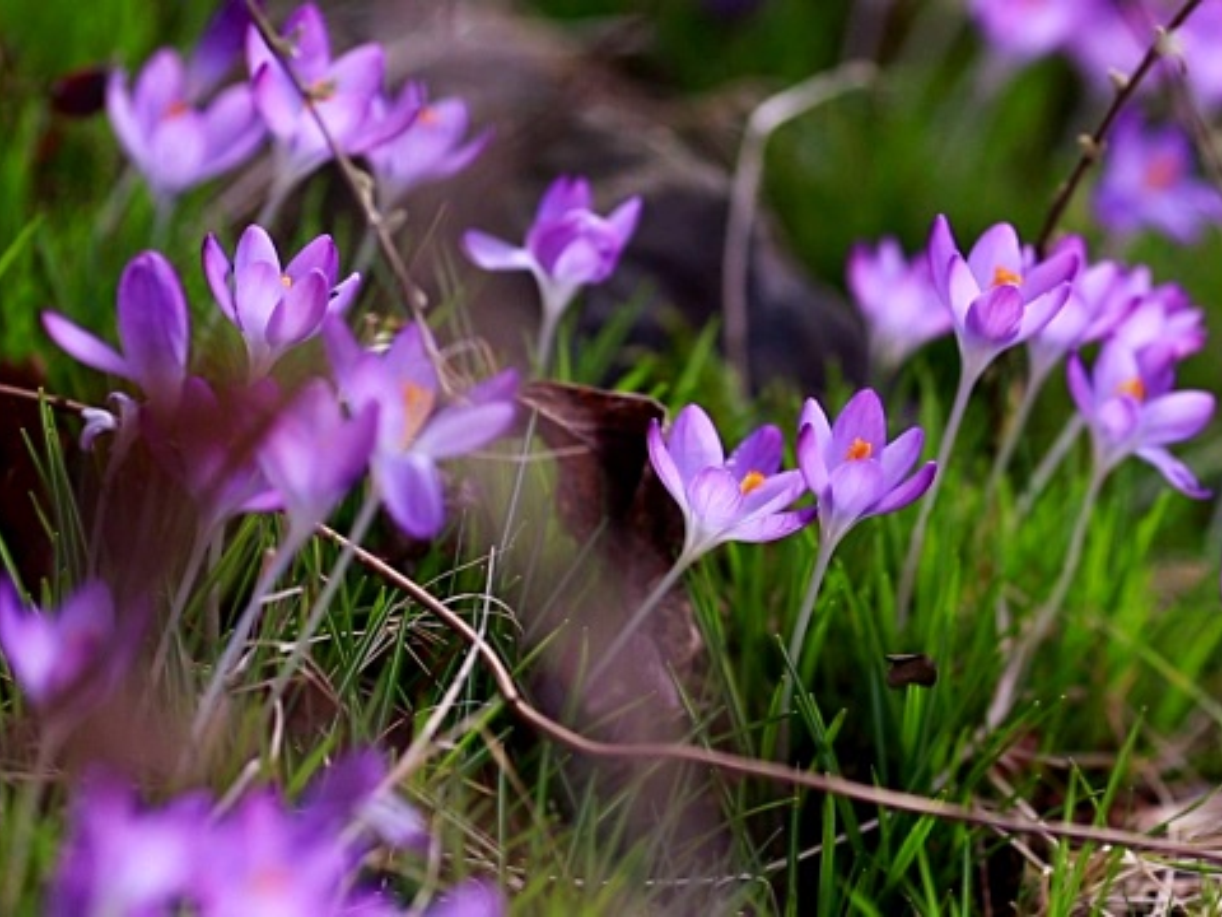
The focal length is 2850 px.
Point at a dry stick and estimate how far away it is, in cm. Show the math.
Position in the image: (752, 184)
Endpoints: (724, 352), (818, 75)
Span in pixels = √((818 − 724)² + (352 − 75)²) = 293 px
Physical span ≈ 9.2 cm
Distance from the camera = focal length × physical span / span in pixels = 2850 × 9.2 / 293 = 89.5 cm
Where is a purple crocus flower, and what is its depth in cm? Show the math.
Position in the image: (416, 421)
Endpoints: (339, 322), (444, 523)
Span in pixels = √((444 − 339)² + (523 − 322)²) = 227 px
Physical span ≈ 4.3 cm
Distance from the camera = focal length × physical span / span in pixels = 2850 × 4.3 / 227 = 54.0 cm
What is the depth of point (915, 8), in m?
1.20
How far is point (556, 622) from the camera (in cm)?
64.3
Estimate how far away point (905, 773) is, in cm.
64.7
